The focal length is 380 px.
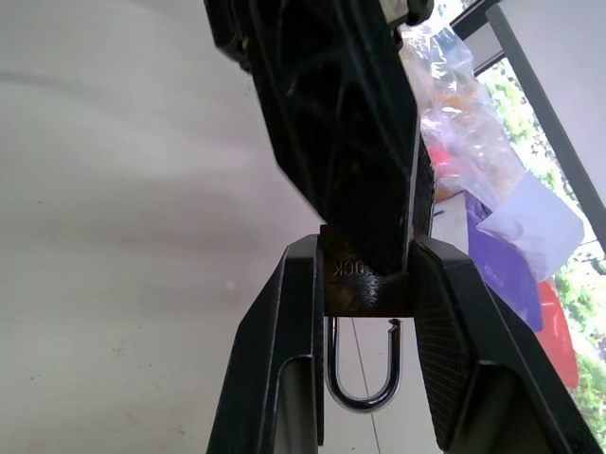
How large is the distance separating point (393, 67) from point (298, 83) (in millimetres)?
17

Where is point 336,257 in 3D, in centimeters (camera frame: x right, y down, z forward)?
(1.0, 0.8, 9.4)

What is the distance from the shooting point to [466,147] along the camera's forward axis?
1.366 ft

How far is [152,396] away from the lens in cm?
17.4

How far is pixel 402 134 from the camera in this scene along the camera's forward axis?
65 millimetres

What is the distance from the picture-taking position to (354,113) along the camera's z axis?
66 millimetres

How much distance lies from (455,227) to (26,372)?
1.098ft

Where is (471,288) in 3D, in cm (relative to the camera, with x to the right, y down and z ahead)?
(3.2, 1.1, 6.8)

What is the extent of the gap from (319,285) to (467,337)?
0.089ft

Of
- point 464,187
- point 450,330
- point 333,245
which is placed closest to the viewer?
point 450,330

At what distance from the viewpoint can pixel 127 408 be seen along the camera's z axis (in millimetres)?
166

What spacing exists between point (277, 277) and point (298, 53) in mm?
41

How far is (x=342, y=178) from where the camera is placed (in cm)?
7.2

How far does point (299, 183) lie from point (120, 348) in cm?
14.5

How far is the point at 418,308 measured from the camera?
0.085 m

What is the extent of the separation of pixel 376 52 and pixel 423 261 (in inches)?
1.69

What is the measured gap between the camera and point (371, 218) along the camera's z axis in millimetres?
76

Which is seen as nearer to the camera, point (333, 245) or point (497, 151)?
point (333, 245)

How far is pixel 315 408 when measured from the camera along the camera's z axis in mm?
68

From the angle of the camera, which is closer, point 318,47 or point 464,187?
point 318,47

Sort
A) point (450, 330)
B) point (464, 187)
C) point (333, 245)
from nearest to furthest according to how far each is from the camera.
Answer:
point (450, 330) → point (333, 245) → point (464, 187)

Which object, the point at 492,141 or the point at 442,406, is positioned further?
the point at 492,141

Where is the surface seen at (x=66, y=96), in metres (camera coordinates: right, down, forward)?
(-0.134, -0.076, 0.214)
